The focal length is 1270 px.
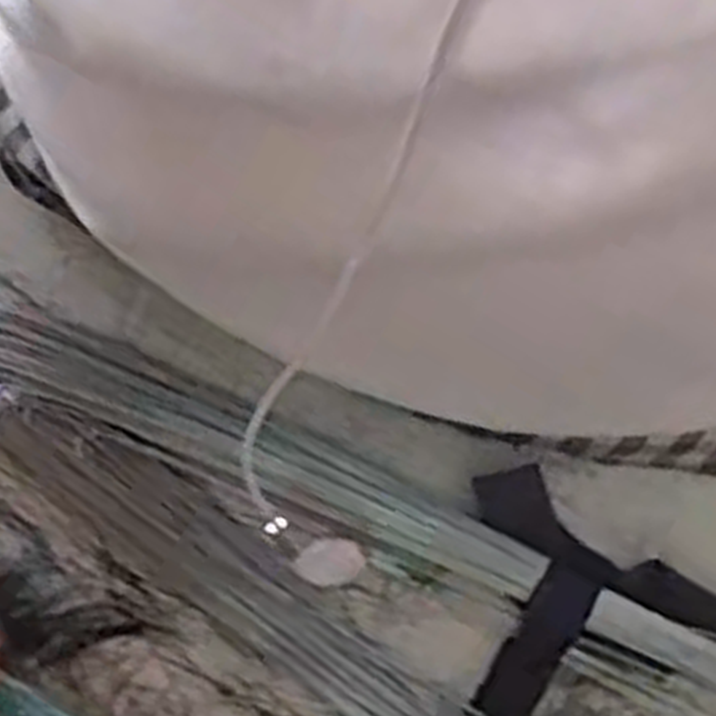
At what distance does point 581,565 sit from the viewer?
370mm

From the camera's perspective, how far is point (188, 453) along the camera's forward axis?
14.94 inches

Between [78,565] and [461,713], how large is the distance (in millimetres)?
114

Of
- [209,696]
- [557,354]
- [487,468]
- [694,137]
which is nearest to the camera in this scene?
[694,137]

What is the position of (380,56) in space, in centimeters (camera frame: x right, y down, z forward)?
(0.4, -4.9, 20.9)

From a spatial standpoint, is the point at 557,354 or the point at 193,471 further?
the point at 193,471

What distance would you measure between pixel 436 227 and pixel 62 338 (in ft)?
0.566

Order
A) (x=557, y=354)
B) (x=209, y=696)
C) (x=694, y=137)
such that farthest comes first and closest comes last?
(x=209, y=696) > (x=557, y=354) > (x=694, y=137)

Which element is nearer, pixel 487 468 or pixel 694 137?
pixel 694 137

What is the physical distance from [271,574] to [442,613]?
0.049 m

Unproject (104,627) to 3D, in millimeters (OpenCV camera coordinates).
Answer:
(-71, 76, 352)

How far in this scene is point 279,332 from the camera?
0.338 metres

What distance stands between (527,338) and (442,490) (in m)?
0.091

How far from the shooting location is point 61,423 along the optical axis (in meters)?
0.373

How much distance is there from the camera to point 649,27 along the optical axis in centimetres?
19.0

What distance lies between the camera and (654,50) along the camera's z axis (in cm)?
19.2

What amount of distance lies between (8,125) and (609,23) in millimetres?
255

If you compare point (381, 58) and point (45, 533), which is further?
point (45, 533)

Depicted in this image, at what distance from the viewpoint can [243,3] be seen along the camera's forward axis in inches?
8.13

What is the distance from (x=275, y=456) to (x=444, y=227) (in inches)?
5.62

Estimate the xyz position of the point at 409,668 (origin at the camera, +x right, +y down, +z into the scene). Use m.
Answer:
(0.014, 0.086, 0.355)

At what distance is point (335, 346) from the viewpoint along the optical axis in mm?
330

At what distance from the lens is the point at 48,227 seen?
16.07 inches
